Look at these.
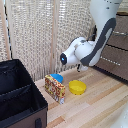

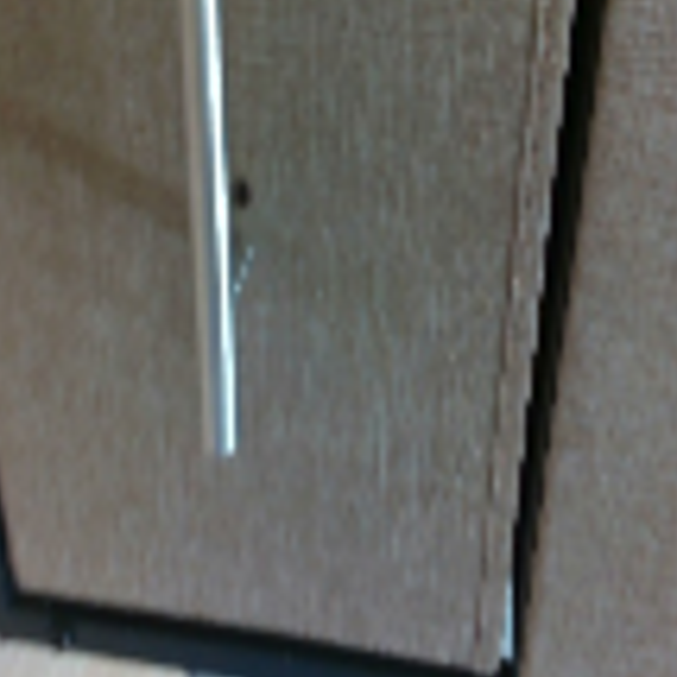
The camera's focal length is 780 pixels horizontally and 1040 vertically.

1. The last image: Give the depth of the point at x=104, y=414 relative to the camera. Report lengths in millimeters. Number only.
272
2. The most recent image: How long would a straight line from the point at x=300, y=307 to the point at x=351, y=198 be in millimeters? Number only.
33
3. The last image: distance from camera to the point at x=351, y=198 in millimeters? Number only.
228
